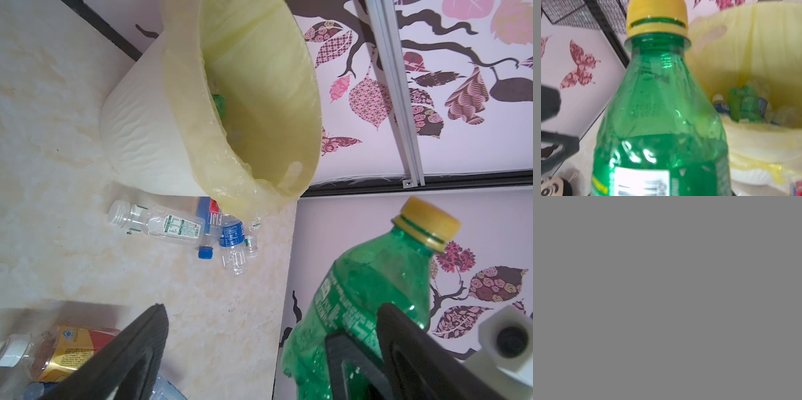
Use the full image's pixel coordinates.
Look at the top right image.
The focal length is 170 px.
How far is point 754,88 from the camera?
40.5cm

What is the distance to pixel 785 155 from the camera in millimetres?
219

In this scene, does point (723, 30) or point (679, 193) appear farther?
point (723, 30)

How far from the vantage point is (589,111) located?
0.710 m

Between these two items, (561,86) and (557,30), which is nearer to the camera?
(557,30)

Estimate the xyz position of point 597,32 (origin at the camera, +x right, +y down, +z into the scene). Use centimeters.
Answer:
(-30.6, -25.2, 64.8)

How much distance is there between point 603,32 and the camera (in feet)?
2.190

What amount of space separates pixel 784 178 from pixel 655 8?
0.274 metres

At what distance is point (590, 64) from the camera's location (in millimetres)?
659

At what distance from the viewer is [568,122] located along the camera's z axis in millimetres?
647

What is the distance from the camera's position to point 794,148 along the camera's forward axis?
192 millimetres

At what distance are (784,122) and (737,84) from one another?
0.464 ft

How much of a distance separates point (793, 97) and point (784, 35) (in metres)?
0.132

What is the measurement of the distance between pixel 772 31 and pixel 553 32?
63.2 centimetres

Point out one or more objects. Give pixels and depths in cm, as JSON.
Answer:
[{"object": "yellow cap", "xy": [657, 9], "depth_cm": 7.5}, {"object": "green bottle", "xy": [743, 102], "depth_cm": 37.0}]

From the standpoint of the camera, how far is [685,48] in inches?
3.39

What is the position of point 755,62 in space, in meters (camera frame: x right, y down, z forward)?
(0.201, -0.083, 0.409)

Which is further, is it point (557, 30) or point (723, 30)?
point (557, 30)
